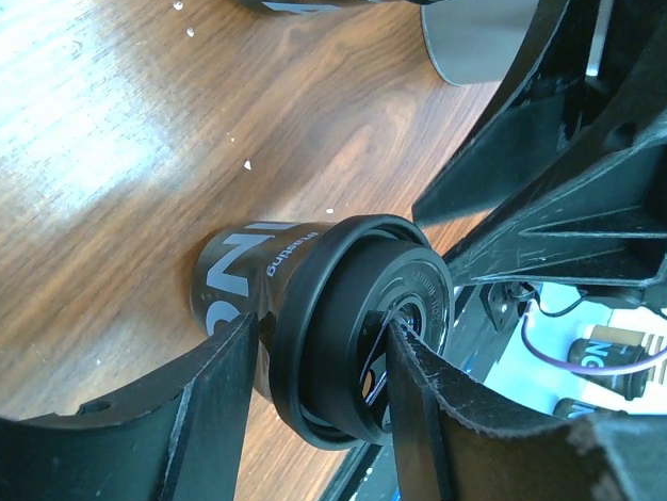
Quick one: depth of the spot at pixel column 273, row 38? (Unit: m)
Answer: 0.210m
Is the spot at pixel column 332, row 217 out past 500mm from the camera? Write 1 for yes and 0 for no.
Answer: 0
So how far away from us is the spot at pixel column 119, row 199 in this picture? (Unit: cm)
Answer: 17.3cm
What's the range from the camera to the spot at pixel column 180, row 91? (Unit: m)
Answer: 0.182m
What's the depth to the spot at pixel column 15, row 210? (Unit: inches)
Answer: 5.9in
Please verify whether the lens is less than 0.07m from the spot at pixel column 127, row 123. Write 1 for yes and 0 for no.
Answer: 0
